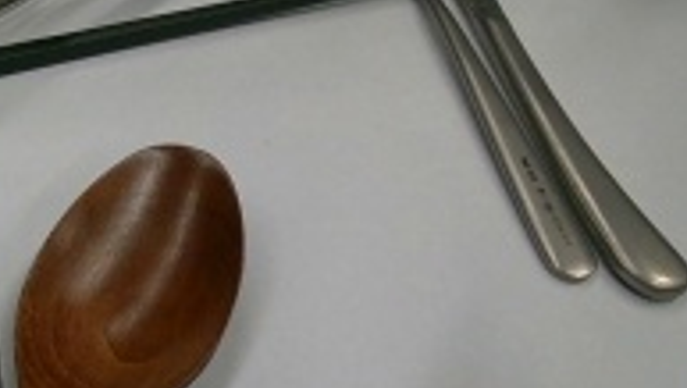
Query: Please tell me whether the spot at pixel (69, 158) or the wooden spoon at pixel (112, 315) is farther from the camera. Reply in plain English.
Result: The more distant is the spot at pixel (69, 158).
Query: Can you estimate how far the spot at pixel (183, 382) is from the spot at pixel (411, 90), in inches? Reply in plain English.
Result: ~4.8 inches
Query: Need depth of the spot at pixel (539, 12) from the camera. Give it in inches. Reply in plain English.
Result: About 10.9 inches from the camera.
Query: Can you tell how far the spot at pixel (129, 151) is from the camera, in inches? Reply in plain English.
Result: Looks like 7.8 inches.
